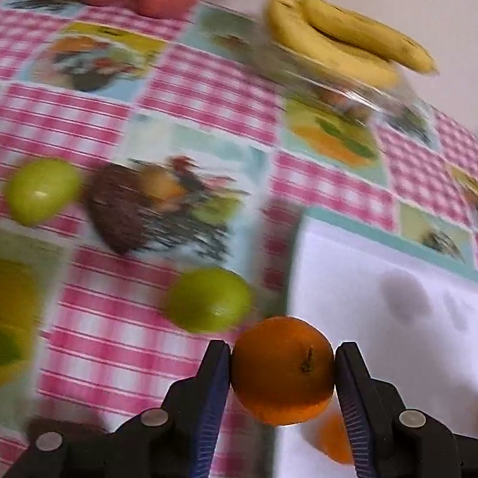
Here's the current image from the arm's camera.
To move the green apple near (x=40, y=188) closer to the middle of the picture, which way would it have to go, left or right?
Right
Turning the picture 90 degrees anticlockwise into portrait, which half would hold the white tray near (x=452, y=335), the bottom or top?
Top
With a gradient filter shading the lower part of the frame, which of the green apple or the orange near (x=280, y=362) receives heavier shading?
The orange
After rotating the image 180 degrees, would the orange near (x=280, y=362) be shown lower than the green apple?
No
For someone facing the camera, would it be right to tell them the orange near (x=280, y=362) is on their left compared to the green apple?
Yes
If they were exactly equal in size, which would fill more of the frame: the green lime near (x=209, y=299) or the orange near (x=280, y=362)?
The orange
